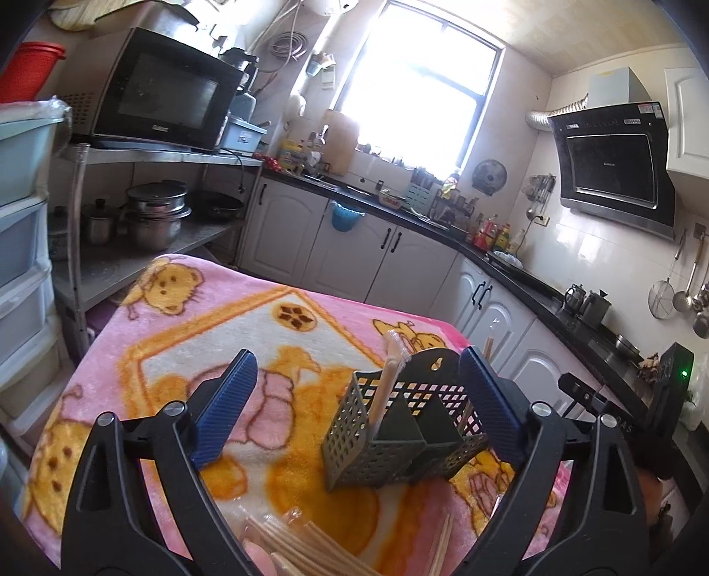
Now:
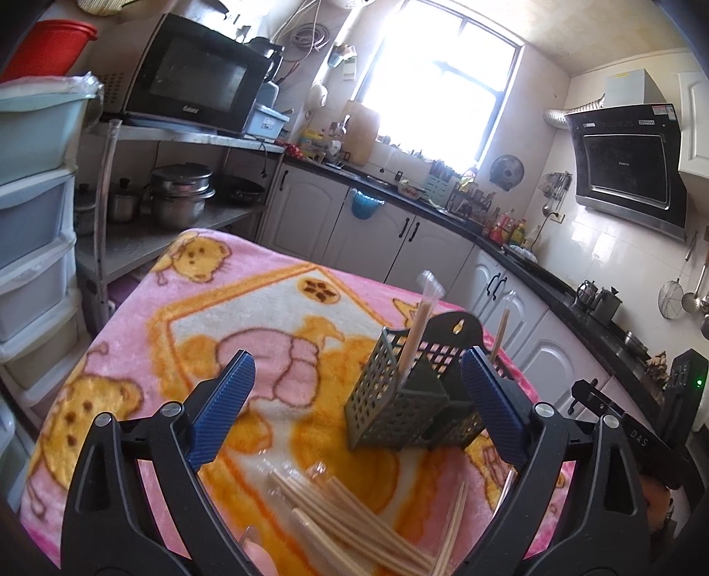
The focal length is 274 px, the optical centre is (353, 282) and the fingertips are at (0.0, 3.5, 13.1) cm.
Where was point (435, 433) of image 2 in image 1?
[416, 470]
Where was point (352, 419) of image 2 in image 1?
[329, 459]
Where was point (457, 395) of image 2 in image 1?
[436, 434]
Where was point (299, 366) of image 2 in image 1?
[273, 404]
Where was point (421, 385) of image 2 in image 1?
[396, 429]
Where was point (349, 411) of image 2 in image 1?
[325, 451]
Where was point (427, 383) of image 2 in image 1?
[403, 425]
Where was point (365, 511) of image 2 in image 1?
[344, 553]
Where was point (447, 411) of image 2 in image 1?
[425, 453]
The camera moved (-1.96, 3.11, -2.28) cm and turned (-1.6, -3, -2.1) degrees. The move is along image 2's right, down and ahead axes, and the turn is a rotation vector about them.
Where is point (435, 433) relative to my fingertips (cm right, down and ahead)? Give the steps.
Same point in image 1: (416, 470)
Lens distortion: too large to triangulate
Estimated depth: about 27.2 cm
Right of the camera: about 9.4 cm
Down from the camera: about 17.4 cm
From the fingertips = (right, down, depth) - fingertips = (9.4, 17.4, 27.2) - (0.0, 3.5, 13.1) = (9.4, 13.9, 14.1) cm
Between the fingers? no
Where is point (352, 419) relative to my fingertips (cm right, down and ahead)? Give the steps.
Same point in image 1: (329, 459)
Lens distortion: too large to triangulate
Estimated depth: about 27.8 cm
Right of the camera: about -0.1 cm
Down from the camera: about 15.3 cm
From the fingertips = (right, down, depth) - fingertips = (-0.1, 15.3, 27.8) - (0.0, 3.5, 13.1) = (-0.1, 11.8, 14.7) cm
Between the fingers? no
